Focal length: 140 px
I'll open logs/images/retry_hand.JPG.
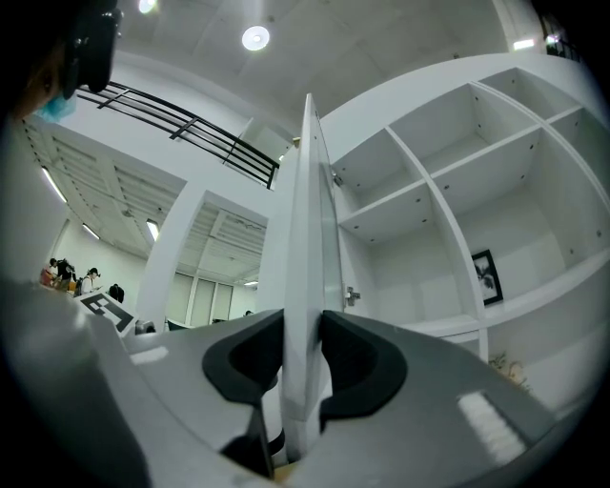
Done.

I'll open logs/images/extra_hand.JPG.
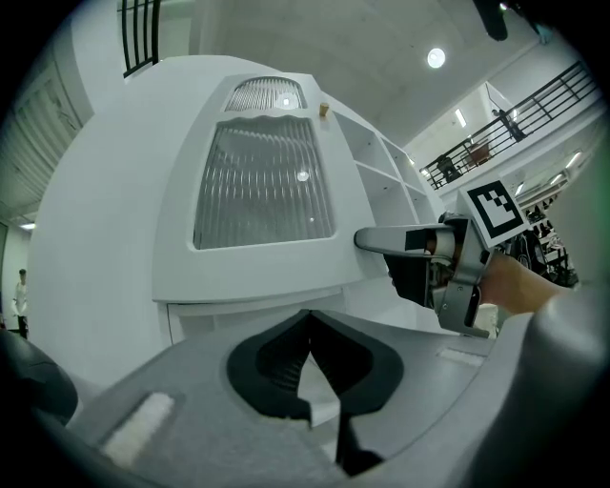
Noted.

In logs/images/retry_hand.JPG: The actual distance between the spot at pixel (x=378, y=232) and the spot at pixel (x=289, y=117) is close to 4081 mm.
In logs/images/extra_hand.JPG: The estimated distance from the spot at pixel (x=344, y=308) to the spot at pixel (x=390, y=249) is 148 mm.
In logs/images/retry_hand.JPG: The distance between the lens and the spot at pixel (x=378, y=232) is 470 mm.
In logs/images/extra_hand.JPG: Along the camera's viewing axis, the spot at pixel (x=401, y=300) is 651 mm out.
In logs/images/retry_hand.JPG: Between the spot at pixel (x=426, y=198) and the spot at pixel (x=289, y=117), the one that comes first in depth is the spot at pixel (x=426, y=198).
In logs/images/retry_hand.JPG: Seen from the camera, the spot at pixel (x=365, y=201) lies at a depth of 661 mm.
